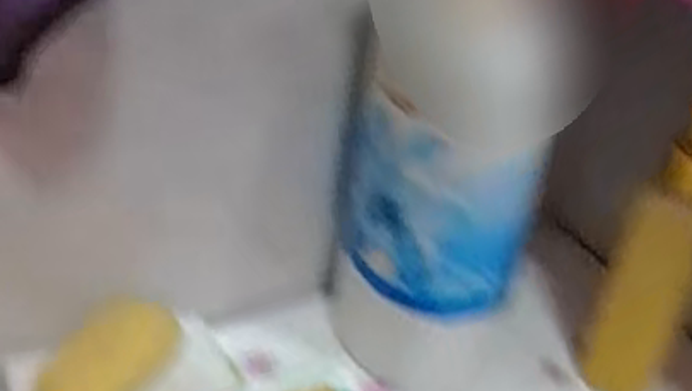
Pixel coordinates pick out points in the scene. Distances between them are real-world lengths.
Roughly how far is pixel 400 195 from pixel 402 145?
0.084 ft

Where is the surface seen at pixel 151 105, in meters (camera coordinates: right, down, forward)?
(-0.090, -0.042, 0.457)

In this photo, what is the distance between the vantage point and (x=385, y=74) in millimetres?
444

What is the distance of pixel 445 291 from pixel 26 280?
21.8 centimetres

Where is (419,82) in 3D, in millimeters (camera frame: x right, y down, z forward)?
(32, -49, 433)

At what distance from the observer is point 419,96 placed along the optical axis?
0.437 m

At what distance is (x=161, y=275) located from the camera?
548 millimetres

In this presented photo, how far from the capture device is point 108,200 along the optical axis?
49.7 cm

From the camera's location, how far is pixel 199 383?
50.0 cm

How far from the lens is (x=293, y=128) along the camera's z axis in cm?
51.7

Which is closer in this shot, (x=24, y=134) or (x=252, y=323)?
(x=24, y=134)

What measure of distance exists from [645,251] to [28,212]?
0.301 meters

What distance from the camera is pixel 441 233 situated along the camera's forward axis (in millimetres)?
469

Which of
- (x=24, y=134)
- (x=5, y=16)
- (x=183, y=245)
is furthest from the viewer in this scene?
(x=183, y=245)

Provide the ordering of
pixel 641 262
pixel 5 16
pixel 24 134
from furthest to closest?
pixel 641 262, pixel 24 134, pixel 5 16

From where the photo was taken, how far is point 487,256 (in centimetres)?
47.4

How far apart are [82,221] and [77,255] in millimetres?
25

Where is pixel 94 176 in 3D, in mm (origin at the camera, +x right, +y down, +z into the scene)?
(-122, -9, 481)

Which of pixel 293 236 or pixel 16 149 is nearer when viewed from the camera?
pixel 16 149

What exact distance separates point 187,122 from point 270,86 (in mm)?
45

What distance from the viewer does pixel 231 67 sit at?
0.472 meters

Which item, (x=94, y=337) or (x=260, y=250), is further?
(x=260, y=250)
